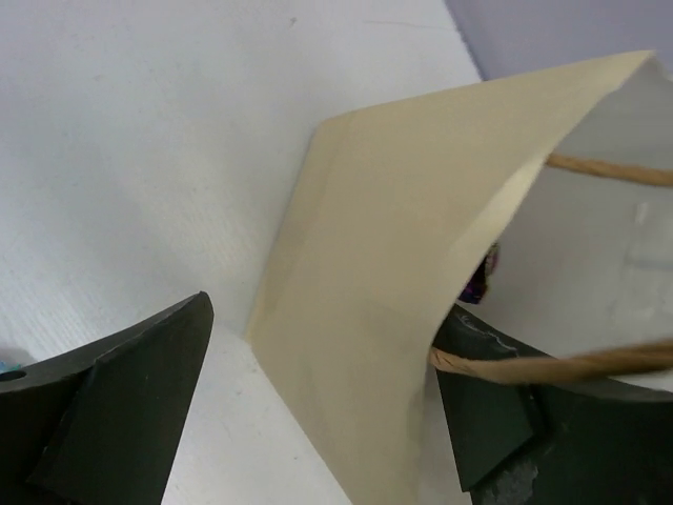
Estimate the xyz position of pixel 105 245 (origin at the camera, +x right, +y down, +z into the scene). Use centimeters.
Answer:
(-18.7, -1.1, 33.1)

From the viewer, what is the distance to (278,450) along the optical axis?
1.215 ft

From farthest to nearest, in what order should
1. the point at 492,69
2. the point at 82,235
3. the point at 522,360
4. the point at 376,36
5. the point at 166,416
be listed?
the point at 492,69 → the point at 376,36 → the point at 82,235 → the point at 166,416 → the point at 522,360

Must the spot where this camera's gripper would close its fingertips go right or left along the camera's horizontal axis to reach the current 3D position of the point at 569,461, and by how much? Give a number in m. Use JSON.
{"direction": "right", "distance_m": 0.043}

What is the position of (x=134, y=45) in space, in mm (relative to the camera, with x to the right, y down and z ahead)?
(-170, -178, 341)

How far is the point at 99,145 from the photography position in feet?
1.09

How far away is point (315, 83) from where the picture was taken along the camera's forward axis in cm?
39.0

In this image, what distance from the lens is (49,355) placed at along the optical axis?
1.041 feet

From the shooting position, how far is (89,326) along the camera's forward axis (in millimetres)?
326

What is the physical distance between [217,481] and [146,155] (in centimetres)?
28.5

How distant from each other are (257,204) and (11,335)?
8.45 inches

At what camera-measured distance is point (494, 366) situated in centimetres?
9.1

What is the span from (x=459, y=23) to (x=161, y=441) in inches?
19.32

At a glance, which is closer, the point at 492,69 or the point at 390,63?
the point at 390,63

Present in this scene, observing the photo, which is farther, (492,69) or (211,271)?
(492,69)

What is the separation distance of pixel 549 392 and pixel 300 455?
1.152 feet

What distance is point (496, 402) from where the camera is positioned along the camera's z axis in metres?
0.09

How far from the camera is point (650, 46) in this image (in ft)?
1.07

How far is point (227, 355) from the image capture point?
0.36 meters

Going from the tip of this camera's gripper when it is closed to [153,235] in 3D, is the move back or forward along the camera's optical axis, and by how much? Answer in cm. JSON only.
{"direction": "forward", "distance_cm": 19.3}

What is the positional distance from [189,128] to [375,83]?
0.19 meters

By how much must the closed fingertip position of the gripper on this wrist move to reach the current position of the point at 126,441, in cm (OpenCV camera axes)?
(-4.1, 2.4, -5.8)

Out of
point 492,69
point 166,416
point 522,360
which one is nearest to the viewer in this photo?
point 522,360

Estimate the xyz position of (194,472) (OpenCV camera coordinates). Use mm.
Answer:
(-122, 182, 348)

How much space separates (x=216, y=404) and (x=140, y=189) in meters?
0.19

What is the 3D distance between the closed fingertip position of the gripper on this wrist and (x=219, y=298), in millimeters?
230

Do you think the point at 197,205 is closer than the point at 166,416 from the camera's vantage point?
No
